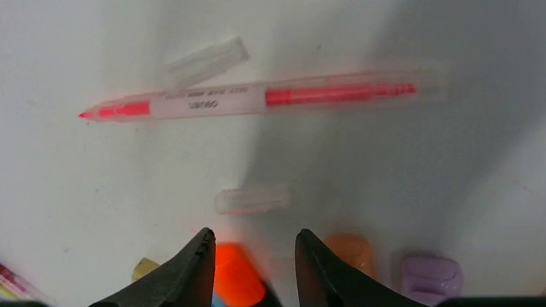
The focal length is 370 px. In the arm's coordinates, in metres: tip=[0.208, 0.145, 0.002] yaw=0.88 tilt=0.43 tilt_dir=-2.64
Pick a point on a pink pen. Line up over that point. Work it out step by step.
Pink pen: at (256, 101)
Where the gripper would land: (271, 208)
Error right in the image ≈ -0.004 m
Error up in the image ≈ 0.053 m
Image right, in the arm's axes = (cos(yaw), sin(yaw)) = (cos(0.88), sin(0.88)) = (0.637, 0.771)
Image up, in the arm's axes = (-sin(yaw), cos(yaw)) = (-0.771, 0.637)
Move = error right · image right + error up · image up = -0.004 · (0.637, 0.771) + 0.053 · (-0.771, 0.637) = (-0.043, 0.031) m
Target = tip + move = (0.208, 0.145) + (-0.043, 0.031) = (0.165, 0.176) m
Distance to move = √((-0.043)² + 0.031²) = 0.053 m
Lined up before moving (within 0.02 m)? 0.053 ≥ 0.02, so no
